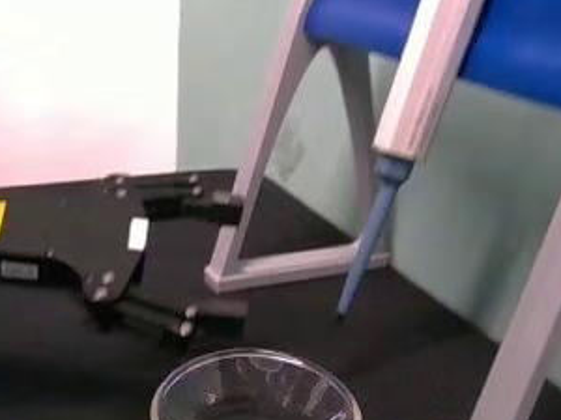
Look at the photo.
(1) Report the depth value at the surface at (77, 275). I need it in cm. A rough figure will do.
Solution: approximately 34 cm
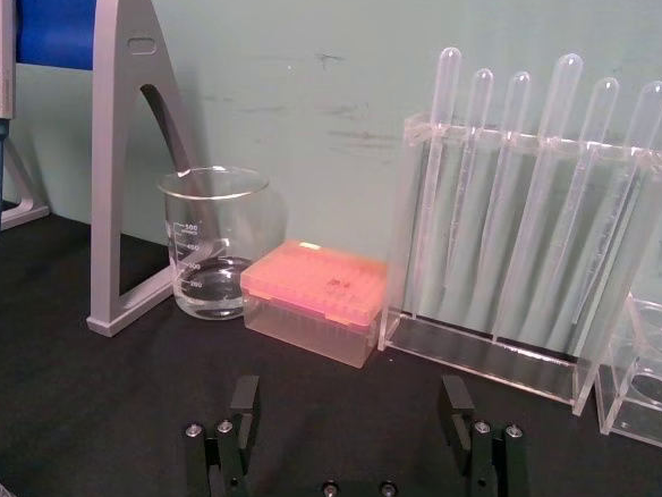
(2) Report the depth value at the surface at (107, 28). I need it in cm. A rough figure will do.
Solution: approximately 31 cm
